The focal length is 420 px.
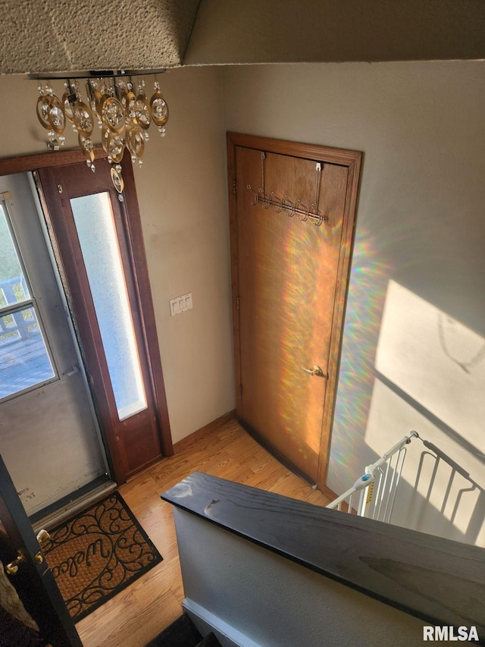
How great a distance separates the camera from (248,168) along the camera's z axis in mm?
2336

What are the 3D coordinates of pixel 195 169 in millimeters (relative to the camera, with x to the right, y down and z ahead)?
(-269, -873, 2385)

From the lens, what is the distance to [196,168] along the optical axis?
2.39 meters

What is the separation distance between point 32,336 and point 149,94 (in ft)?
4.54

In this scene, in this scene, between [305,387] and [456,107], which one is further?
[305,387]

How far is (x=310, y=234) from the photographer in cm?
214

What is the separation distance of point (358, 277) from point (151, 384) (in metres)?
1.49

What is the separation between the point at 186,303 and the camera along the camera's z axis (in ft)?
8.75

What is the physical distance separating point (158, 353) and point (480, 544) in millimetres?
1919

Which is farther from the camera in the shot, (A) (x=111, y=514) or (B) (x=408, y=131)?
(A) (x=111, y=514)

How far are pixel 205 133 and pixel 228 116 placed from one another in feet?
0.53

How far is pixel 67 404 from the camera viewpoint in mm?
2469

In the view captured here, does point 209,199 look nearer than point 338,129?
No

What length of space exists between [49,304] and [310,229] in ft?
4.68

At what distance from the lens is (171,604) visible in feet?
7.23

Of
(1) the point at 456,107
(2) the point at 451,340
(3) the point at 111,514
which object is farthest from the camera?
(3) the point at 111,514

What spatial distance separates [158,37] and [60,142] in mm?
866

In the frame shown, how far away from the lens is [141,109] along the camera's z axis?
3.75 feet

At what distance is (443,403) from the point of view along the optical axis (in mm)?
1789

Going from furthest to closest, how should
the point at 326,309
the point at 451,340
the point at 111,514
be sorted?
1. the point at 111,514
2. the point at 326,309
3. the point at 451,340

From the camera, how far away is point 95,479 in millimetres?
2809

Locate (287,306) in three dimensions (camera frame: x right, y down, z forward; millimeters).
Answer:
(265, -98, 2469)

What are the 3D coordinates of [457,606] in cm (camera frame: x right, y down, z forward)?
(31, 41, 61)
